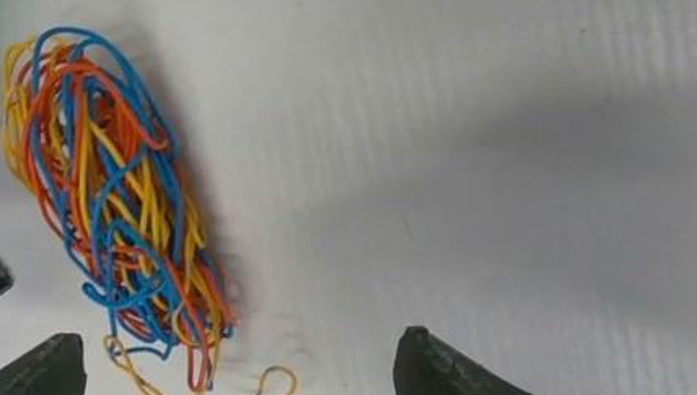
Question: Which is closest to the camera between the point at column 442, row 270 and the point at column 23, row 387?
Answer: The point at column 23, row 387 is nearer the lens.

Question: Tell me the distance between the camera and the point at column 337, row 5. I need it in mm.
Answer: Approximately 200 millimetres.

Question: am i right that the point at column 621, row 392 is further from camera than the point at column 290, row 366
Answer: Nope.

Question: Camera-to-point at column 562, row 334 range (mm)?
Answer: Its depth is about 191 millimetres.

Question: depth of the point at column 401, row 311
I need it in mm.
Answer: It's about 211 millimetres away.

